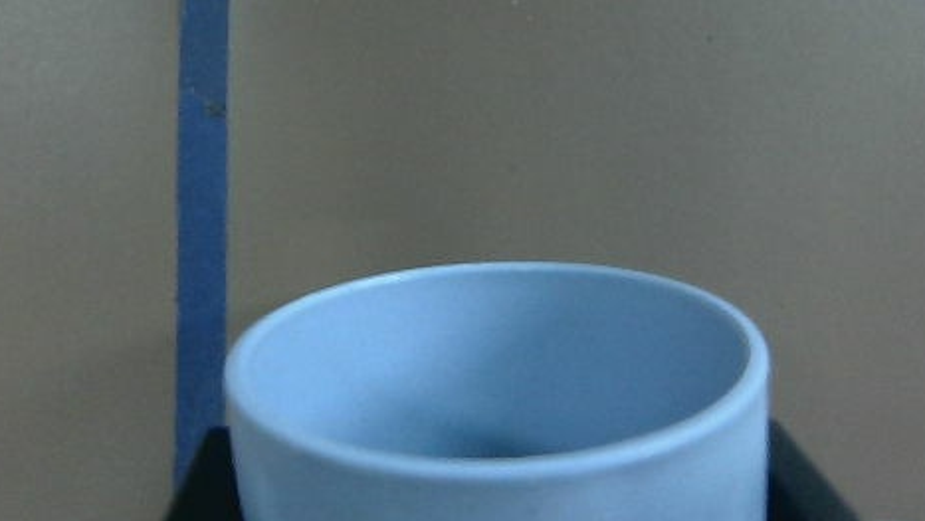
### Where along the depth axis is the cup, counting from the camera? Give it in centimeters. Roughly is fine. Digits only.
17

